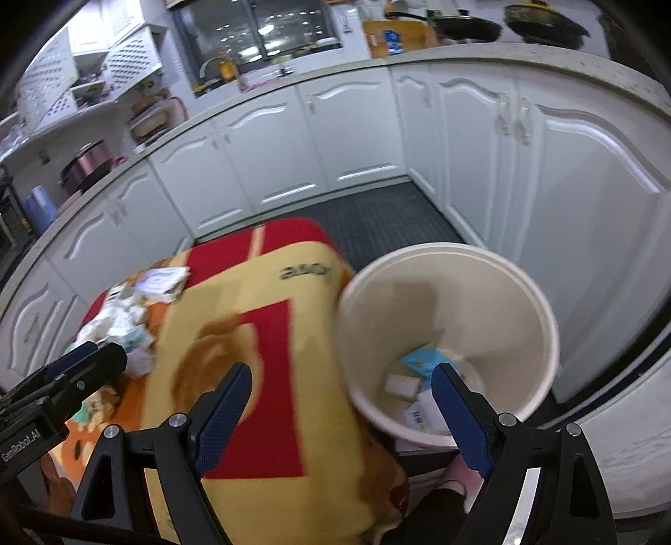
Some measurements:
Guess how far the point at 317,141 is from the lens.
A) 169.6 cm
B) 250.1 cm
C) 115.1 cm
C)
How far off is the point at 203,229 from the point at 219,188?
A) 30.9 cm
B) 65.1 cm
A)
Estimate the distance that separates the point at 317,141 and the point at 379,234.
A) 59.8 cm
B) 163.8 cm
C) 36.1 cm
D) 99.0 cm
A)
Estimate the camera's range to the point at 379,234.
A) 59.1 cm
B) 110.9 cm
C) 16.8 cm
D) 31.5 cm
B)
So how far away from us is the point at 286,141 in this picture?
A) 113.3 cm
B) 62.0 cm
A)
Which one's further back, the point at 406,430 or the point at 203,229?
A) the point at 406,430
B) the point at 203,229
B)
